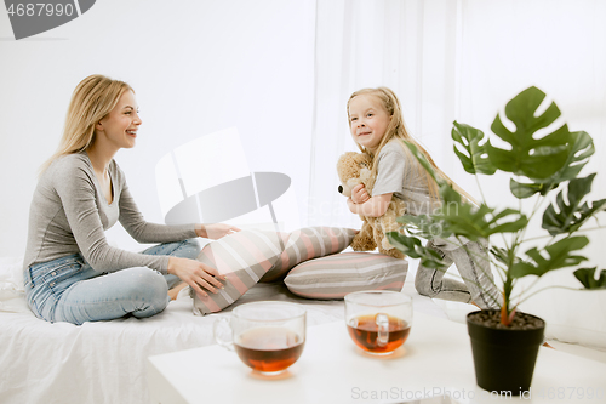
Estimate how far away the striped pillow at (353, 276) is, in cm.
144.8
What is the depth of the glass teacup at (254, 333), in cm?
64.4
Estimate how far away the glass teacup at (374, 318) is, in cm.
71.8
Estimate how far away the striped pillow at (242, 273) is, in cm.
139.0
